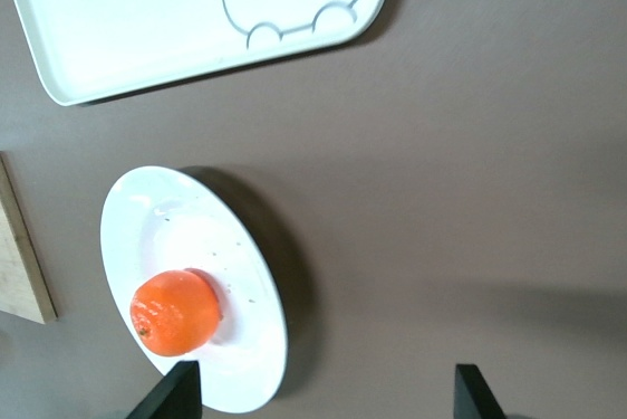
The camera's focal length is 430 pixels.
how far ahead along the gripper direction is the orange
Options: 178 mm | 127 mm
178 mm
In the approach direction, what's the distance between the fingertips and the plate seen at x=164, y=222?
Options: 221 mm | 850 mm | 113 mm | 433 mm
221 mm
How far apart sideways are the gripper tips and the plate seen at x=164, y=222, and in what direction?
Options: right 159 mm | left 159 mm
left 159 mm
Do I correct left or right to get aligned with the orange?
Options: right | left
left
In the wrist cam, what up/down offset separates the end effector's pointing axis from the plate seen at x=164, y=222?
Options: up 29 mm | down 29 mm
up 29 mm
